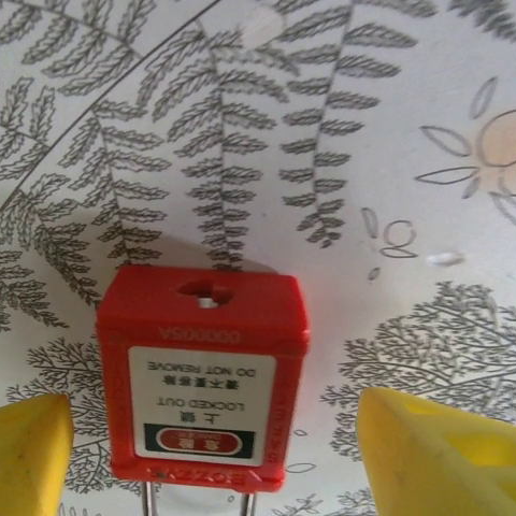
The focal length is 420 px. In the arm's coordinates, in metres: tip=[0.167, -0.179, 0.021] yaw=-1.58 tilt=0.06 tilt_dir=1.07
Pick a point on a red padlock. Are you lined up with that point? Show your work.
Red padlock: pixel (204, 348)
Going straight down, the gripper lands at: (214, 411)
Error right in the picture ≈ -0.001 m
Error up in the picture ≈ 0.024 m
Picture right, in the arm's axes = (cos(yaw), sin(yaw)) = (cos(-1.58), sin(-1.58)) = (-0.009, -1.000)
Picture up, in the arm's axes = (-sin(yaw), cos(yaw)) = (1.000, -0.009)
Move = error right · picture right + error up · picture up = -0.001 · (-0.009, -1.000) + 0.024 · (1.000, -0.009) = (0.024, 0.001) m
Goal = tip + move = (0.167, -0.179) + (0.024, 0.001) = (0.191, -0.178) m
Distance to move = √(0.024² + 0.001²) = 0.024 m
Lined up (within 0.02 m)? 0.024 ≥ 0.02, so no
